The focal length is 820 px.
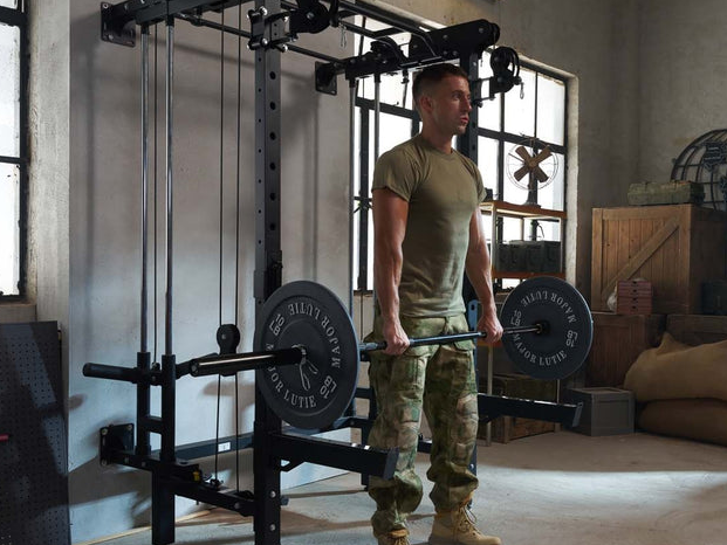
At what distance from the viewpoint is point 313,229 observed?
13.4 ft

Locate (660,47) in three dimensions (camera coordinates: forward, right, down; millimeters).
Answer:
(7111, 2621, -1984)

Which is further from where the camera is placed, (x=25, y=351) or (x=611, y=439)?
(x=611, y=439)

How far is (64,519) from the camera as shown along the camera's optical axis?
10.3 ft

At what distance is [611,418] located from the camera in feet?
17.6

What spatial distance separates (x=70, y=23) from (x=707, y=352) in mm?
4128

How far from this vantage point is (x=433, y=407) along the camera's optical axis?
10.2ft

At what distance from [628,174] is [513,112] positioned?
150 cm

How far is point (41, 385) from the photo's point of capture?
312 centimetres

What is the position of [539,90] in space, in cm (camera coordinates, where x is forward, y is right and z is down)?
(656, 142, -147)

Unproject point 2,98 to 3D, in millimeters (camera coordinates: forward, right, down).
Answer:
(3325, -1426, -689)

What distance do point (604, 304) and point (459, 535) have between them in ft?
12.6

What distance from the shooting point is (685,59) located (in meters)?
6.94

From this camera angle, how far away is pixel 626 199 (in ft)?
23.2

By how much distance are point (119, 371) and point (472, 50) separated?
78.5 inches

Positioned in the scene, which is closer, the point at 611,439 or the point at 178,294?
the point at 178,294

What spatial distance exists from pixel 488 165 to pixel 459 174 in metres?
3.19

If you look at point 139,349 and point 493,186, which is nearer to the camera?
point 139,349

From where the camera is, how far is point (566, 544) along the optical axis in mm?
3164

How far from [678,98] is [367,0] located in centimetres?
331

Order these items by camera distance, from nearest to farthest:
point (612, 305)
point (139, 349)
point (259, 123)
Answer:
point (259, 123) → point (139, 349) → point (612, 305)

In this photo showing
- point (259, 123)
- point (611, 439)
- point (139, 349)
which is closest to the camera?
point (259, 123)

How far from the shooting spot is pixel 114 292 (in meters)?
3.32
